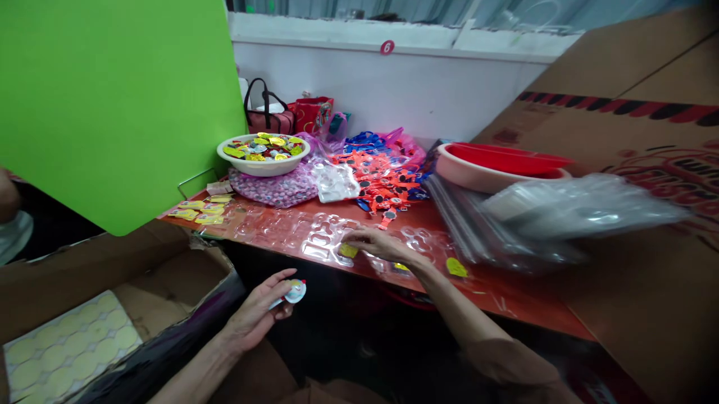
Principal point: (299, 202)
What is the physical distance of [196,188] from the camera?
558mm

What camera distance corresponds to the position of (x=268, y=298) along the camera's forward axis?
0.282 metres

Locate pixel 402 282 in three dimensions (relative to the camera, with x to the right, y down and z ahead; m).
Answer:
(0.226, 0.233, 0.384)

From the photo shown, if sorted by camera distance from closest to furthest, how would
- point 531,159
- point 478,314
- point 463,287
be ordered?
point 478,314, point 463,287, point 531,159

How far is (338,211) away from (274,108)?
579 mm

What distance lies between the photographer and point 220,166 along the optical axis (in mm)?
600

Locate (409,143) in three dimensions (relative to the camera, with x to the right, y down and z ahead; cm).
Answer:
(48.5, -34.2, 77.0)

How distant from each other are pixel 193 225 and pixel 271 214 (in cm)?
20.7

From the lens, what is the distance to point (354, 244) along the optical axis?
15.19 inches

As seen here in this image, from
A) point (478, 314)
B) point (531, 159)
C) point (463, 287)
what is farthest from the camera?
point (531, 159)

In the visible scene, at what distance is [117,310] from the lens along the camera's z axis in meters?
0.558

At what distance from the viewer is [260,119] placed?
669mm

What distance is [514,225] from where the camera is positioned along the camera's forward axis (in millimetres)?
371

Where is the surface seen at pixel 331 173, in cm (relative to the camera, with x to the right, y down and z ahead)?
(11.0, -12.8, 60.0)

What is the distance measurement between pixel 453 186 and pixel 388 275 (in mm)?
456

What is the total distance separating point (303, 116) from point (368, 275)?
0.771 meters

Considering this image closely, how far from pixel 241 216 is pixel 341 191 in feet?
1.037

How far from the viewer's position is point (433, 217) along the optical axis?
1.894 feet

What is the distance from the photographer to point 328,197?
1.820ft

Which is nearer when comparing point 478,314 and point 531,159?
point 478,314

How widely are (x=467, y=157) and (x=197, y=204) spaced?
800mm

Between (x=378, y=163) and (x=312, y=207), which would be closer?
(x=312, y=207)
